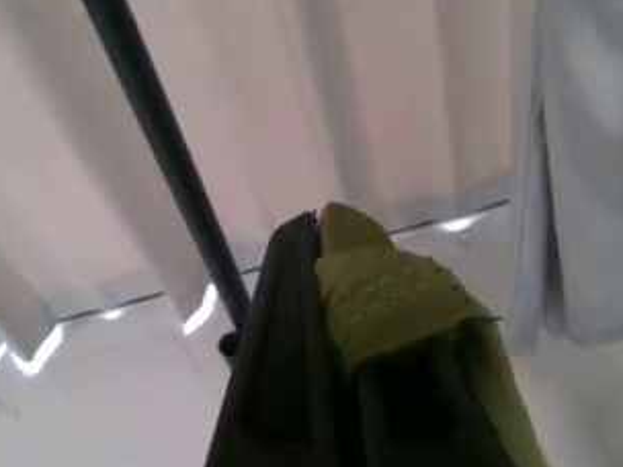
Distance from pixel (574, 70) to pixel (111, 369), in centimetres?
about 117.7 centimetres
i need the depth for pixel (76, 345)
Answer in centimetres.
about 148.7 centimetres
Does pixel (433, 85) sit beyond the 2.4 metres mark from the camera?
nope
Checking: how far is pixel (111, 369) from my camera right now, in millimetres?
about 1428 millimetres
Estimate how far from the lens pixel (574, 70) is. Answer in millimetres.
about 549 millimetres
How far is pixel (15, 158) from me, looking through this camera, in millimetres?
about 1191 millimetres
